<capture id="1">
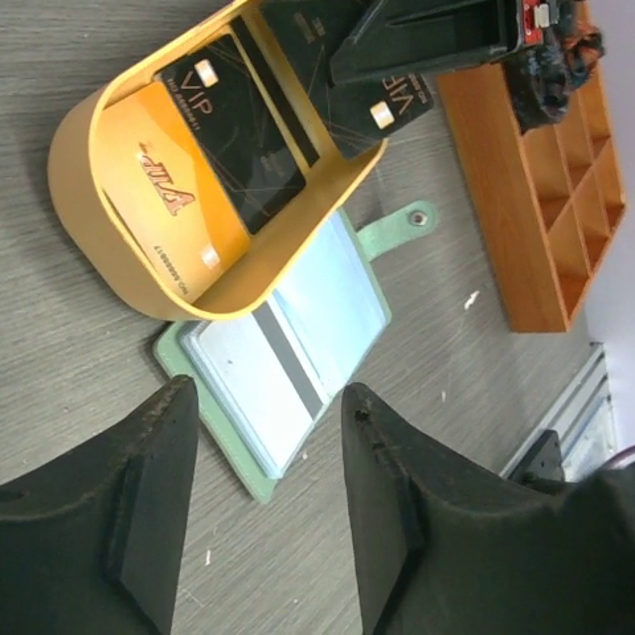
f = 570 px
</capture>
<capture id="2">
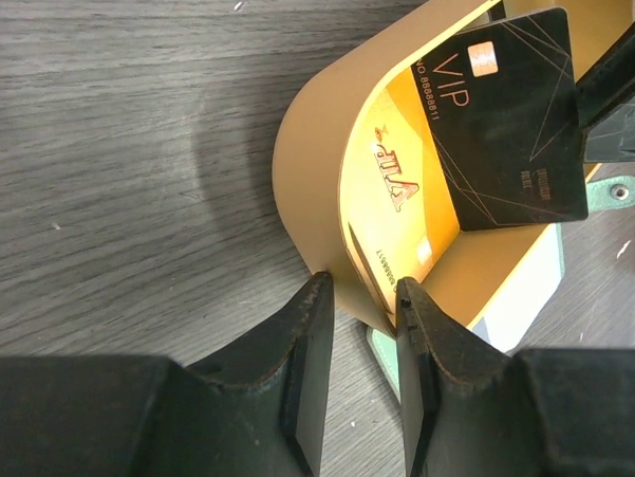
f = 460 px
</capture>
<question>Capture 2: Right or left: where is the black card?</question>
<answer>right</answer>
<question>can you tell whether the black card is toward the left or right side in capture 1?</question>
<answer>left</answer>
